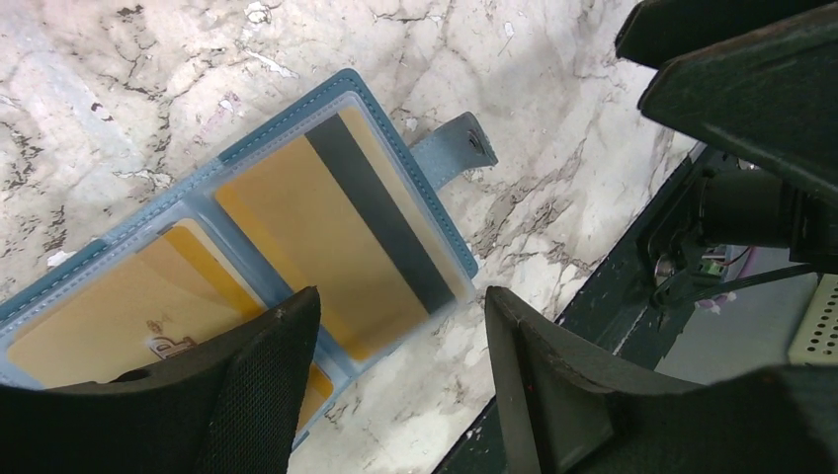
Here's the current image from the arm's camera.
(1) What is the forward (approach-axis) distance from the jaw tips to the tan-gold credit card @ (x=321, y=206)?
1) 1.4 cm 2) 0.8 cm 3) 2.5 cm
Solution: 3)
(2) For alignment with the tan-gold credit card @ (x=321, y=206), is a rightward move of the end effector required?
1) No 2) Yes
Solution: 1)
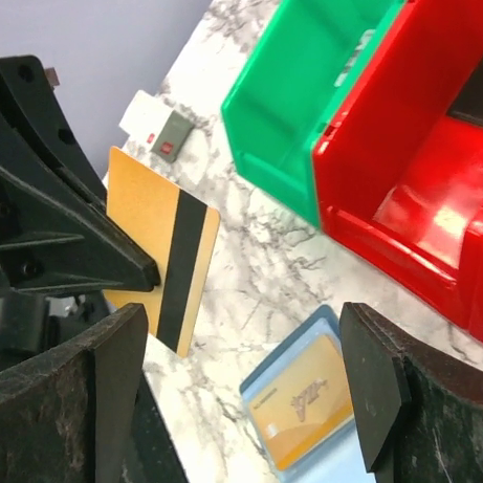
(3) What is the forward (approach-axis) distance from the jaw tips to the gold credit card @ (x=300, y=408)?
1) 3.7 cm 2) 2.5 cm
Solution: 1)
(4) For alignment with the gold credit card @ (x=300, y=408), is a rightward move of the end effector required?
1) No 2) Yes
Solution: 2)
